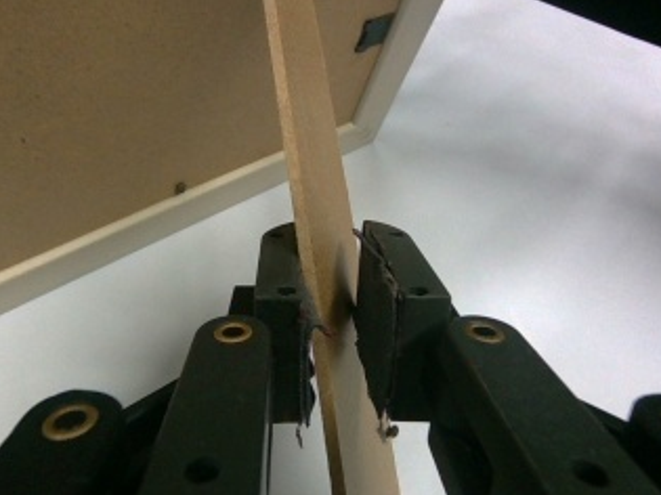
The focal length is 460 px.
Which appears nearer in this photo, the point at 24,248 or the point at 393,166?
the point at 24,248

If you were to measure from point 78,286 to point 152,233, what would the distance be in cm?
3.8

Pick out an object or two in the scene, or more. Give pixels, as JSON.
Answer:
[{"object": "stand", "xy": [317, 154]}]

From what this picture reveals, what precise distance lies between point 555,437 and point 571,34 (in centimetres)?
41.5

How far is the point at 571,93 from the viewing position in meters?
0.331

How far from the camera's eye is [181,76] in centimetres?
15.1

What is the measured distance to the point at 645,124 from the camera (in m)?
0.319

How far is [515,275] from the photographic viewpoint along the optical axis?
226 millimetres

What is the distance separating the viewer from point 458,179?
262 mm

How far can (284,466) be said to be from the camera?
157 millimetres

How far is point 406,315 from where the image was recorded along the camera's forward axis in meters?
0.078

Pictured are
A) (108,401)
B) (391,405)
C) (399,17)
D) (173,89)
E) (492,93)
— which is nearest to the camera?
(108,401)

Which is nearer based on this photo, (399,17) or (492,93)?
(399,17)

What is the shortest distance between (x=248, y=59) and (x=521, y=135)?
0.646ft

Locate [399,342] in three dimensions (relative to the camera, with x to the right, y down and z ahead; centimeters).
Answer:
(1.2, 1.6, 8.0)

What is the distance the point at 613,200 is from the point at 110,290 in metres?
0.270

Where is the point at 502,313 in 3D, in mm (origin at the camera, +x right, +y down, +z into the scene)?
(77, 30, 212)

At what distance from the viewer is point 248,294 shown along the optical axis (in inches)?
3.51
